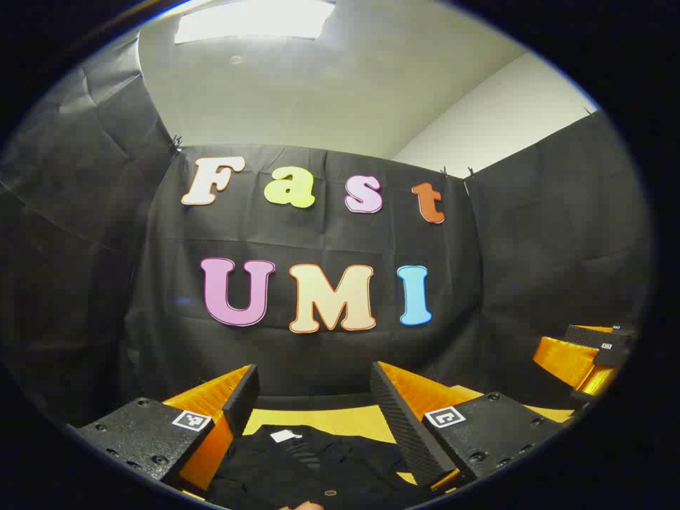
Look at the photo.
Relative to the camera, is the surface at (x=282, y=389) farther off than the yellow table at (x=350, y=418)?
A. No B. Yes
B.
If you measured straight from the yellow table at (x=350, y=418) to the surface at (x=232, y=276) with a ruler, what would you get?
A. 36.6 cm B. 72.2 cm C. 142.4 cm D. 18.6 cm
B.
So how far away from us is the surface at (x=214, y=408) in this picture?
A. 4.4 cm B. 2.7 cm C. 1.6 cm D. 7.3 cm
D.
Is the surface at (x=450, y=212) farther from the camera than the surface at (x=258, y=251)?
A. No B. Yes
B.
